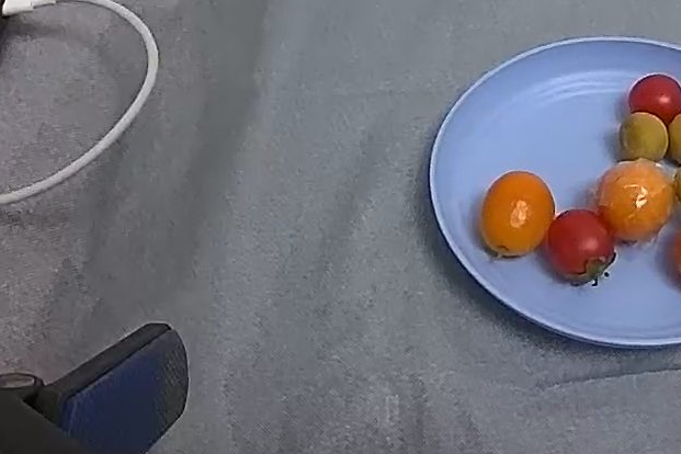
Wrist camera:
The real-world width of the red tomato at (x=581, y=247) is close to 0.032 m.
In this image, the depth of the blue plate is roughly 0.443 m.
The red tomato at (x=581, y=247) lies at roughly 0.364 m from the camera.
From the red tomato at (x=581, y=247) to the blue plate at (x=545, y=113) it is 0.101 m.
